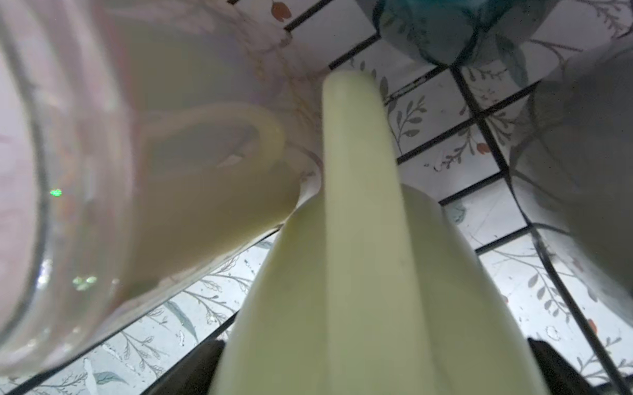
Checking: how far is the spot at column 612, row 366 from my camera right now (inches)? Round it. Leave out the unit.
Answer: 6
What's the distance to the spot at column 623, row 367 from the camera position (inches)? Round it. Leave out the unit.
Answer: 6
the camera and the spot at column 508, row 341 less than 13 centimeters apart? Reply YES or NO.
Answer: YES
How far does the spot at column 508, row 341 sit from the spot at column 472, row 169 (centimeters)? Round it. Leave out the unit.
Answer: 11
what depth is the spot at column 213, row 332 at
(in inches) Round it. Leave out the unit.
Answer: 10
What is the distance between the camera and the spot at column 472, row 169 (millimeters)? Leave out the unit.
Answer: 166
